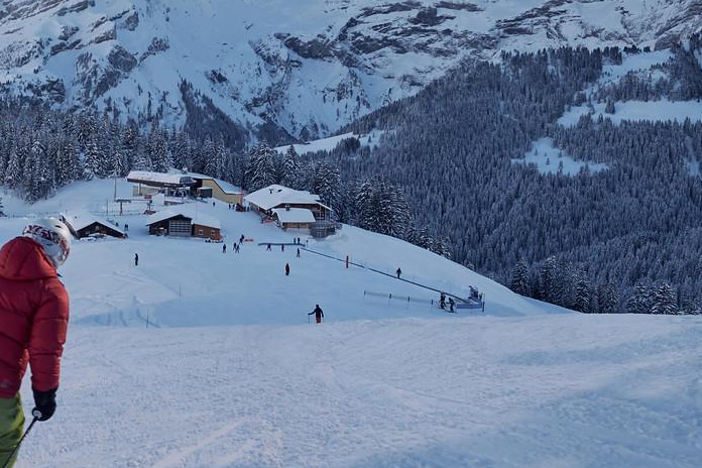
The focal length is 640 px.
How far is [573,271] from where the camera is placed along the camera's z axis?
75830mm

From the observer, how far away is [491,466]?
6290 millimetres

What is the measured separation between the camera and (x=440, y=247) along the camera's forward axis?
81415 mm

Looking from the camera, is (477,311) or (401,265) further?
(401,265)

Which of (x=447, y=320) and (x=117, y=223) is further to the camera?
(x=117, y=223)

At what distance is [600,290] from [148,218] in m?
47.4

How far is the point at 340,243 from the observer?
57969 millimetres

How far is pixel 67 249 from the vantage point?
4456 millimetres

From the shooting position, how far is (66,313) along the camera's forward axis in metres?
4.38

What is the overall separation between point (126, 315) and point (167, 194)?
162ft

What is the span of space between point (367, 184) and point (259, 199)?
15720 millimetres

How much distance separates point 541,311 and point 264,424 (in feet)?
152

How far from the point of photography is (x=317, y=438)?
7.10 metres

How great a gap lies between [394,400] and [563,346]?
3973mm

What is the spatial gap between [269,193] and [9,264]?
67479 mm

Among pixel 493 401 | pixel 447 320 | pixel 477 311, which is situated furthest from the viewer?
pixel 477 311

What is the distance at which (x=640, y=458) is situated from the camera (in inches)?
261

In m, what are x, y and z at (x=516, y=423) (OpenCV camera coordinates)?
(1.66, 2.05, 7.77)

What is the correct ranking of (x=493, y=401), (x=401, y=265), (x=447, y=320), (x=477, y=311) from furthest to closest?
(x=401, y=265)
(x=477, y=311)
(x=447, y=320)
(x=493, y=401)

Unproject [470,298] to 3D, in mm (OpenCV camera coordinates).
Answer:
(6943, 4042, 44650)

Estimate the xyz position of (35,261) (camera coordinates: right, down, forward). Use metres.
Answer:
(-2.23, 0.21, 4.16)

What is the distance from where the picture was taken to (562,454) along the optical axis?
22.0 feet
